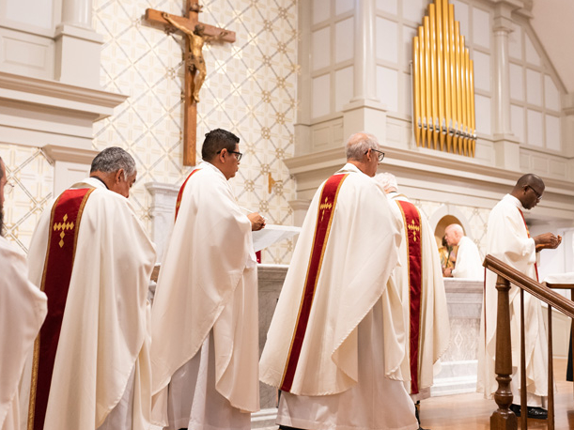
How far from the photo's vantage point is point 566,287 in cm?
543

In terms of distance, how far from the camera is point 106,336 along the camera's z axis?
3417 millimetres

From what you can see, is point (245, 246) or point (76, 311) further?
point (245, 246)

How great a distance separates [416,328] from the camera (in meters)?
5.04

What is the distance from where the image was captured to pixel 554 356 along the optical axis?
12.0 metres

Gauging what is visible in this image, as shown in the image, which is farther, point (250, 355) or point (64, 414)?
point (250, 355)

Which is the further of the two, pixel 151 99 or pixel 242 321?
pixel 151 99

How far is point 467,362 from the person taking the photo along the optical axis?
25.8 feet

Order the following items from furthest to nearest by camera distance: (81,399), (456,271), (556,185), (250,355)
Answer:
(556,185)
(456,271)
(250,355)
(81,399)

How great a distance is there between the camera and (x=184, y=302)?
4.15m

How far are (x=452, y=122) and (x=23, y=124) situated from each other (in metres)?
6.26

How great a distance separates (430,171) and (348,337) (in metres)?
6.65

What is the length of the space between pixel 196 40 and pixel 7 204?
11.2ft

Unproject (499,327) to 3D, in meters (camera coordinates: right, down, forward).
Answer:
(1.14, 0.60, 3.95)

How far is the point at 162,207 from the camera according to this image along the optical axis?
8.89 metres

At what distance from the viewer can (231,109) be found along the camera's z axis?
9848mm

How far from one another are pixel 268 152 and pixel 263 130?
0.32 metres

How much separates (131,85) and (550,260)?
27.0 feet

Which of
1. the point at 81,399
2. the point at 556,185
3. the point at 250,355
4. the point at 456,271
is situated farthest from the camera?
the point at 556,185

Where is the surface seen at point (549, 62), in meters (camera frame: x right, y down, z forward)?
(4.66, -2.71, 13.00)

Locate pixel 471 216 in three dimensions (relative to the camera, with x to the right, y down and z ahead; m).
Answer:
(2.82, 0.02, 11.23)

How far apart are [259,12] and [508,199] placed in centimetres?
567

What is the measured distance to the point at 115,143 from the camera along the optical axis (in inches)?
346
